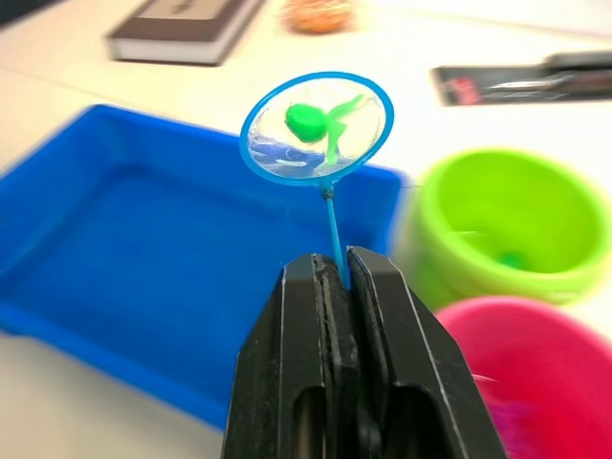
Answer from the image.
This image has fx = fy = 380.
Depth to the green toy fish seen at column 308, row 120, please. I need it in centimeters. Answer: 18.5
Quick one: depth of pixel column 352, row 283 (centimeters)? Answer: 8.1
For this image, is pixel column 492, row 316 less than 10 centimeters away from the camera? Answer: nope
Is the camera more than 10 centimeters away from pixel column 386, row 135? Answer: yep
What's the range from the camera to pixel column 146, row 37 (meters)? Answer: 0.500
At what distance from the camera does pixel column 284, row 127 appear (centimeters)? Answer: 19.4
